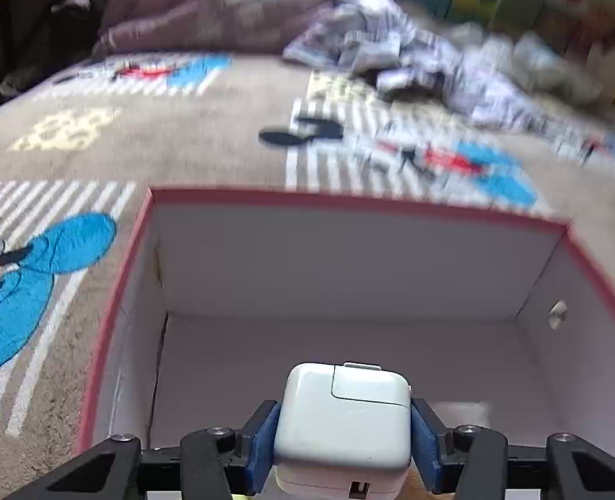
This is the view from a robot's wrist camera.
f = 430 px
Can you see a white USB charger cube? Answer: Yes.
